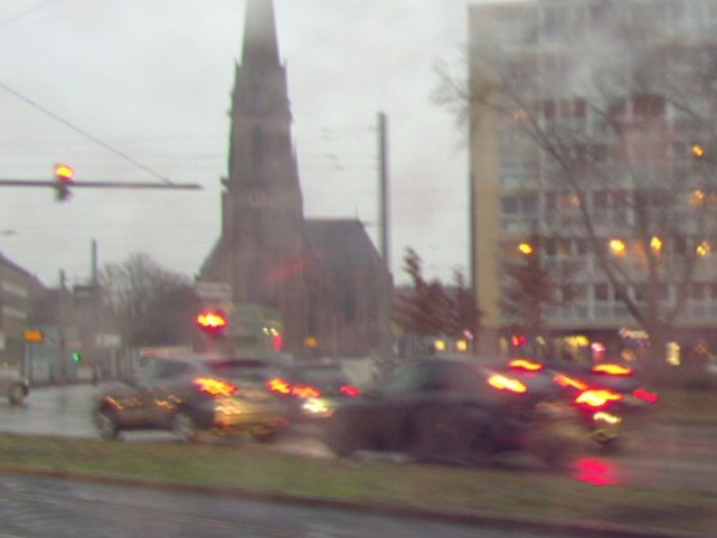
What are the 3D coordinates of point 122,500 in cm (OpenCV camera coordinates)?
(-254, 250, 1285)

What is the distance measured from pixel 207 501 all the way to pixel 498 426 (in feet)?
12.2

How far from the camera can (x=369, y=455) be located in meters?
15.2

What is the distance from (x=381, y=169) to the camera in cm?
4149

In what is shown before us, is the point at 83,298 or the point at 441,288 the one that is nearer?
the point at 441,288

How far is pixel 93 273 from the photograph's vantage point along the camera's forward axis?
249 feet

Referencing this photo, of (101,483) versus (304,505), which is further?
(101,483)

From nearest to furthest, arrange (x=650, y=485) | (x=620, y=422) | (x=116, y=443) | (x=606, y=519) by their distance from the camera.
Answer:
(x=606, y=519)
(x=650, y=485)
(x=620, y=422)
(x=116, y=443)

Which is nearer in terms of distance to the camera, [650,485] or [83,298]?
[650,485]

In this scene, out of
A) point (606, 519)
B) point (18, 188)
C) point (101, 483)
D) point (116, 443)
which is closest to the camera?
point (606, 519)

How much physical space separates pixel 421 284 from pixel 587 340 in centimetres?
2336

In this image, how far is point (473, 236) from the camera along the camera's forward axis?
5777 centimetres

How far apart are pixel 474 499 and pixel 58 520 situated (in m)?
4.01

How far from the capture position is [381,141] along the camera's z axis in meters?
41.6

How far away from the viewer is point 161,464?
15.9m

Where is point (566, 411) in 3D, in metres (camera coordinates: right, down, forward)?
(2.68, 1.77, 14.12)

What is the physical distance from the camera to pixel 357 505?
1065 centimetres

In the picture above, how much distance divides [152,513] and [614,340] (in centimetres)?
5730

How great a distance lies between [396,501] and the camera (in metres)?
10.7

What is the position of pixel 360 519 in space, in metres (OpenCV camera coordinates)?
(0.03, 2.25, 10.34)

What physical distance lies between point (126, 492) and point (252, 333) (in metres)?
45.3

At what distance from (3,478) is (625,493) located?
28.7ft

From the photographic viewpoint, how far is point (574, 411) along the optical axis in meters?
14.2
